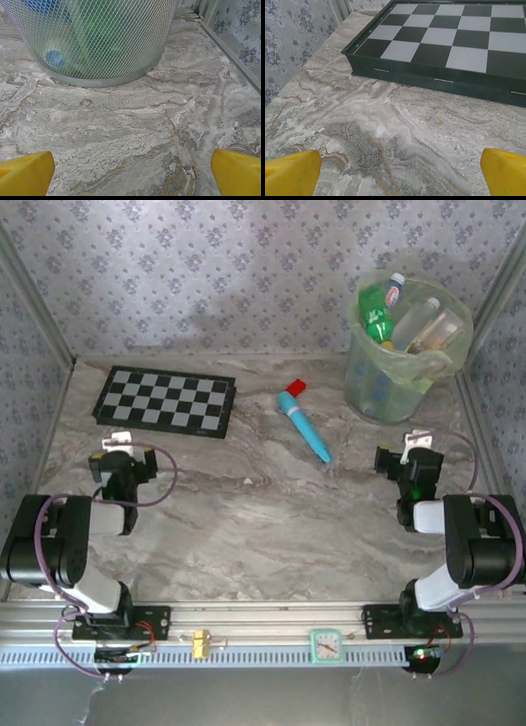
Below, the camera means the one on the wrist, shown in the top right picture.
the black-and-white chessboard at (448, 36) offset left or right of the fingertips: right 2.5 in
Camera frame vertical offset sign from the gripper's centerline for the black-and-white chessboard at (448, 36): up
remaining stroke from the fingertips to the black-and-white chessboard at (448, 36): 5.9 in
